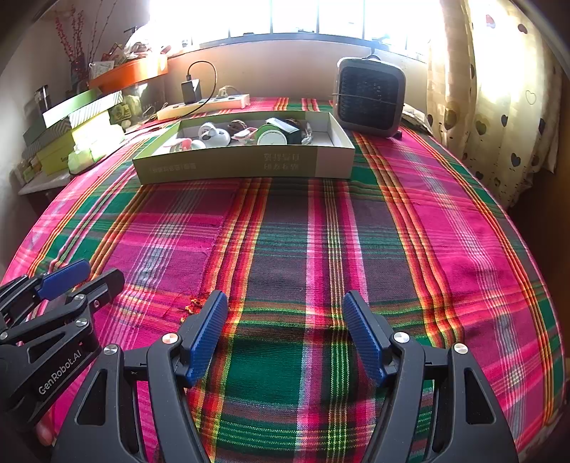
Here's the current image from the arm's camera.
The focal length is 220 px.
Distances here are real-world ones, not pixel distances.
Q: How far is the spot at (130, 96) from the spot at (374, 366)?
A: around 791 mm
Q: From the spot at (327, 244), how far is the spot at (283, 211)?
A: around 49 mm
Q: Report the depth value at the spot at (317, 257).
A: around 148 mm
Q: Would you say the spot at (374, 366) is behind the spot at (327, 244), depth-wise, from the camera's view?
A: no
Q: How far off is the spot at (139, 211) from whoever took this picture?
A: around 188 mm
Q: Work out how far the spot at (378, 339) is from the camera's viewpoint.
A: around 71 mm
